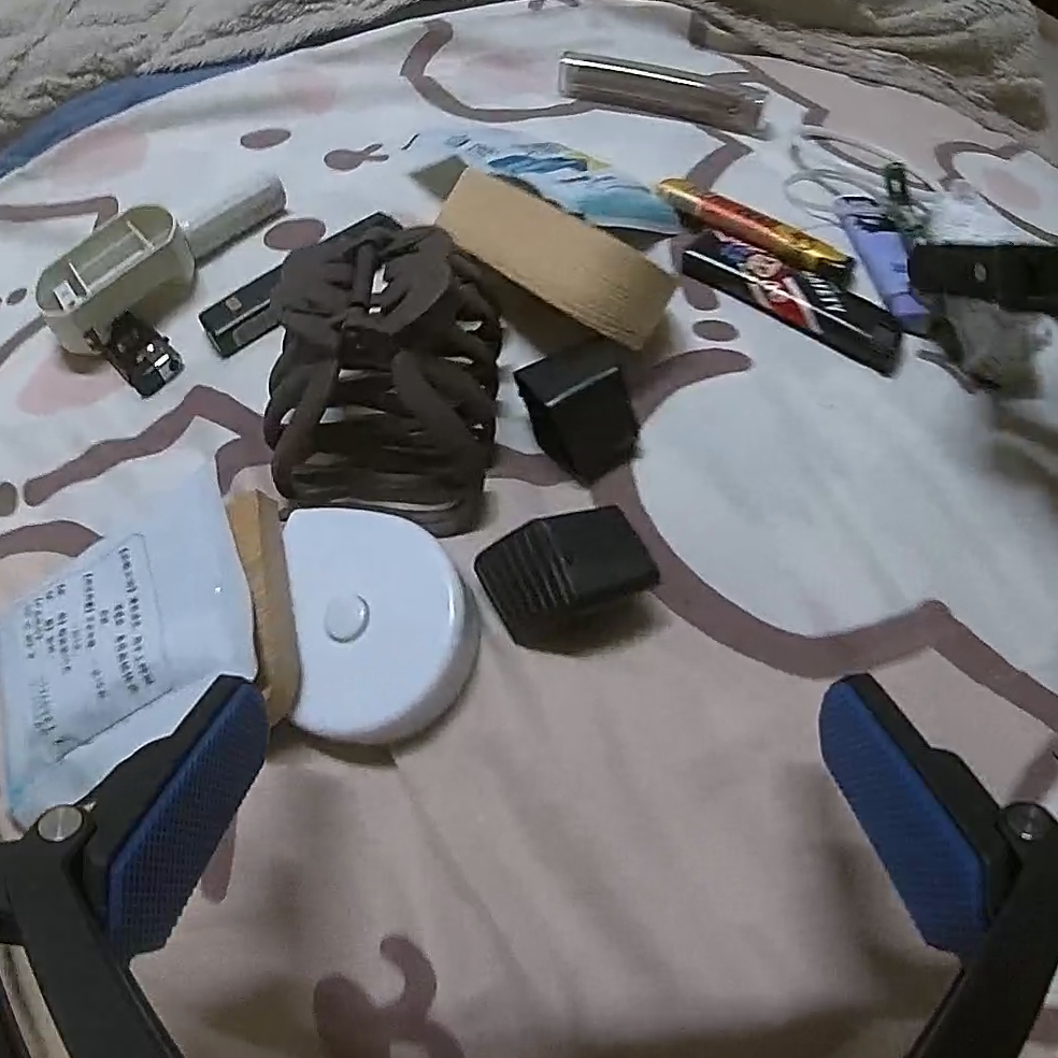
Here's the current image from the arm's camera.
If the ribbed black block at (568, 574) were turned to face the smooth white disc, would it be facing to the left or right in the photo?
left
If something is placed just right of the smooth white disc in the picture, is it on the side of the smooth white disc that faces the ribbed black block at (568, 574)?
yes
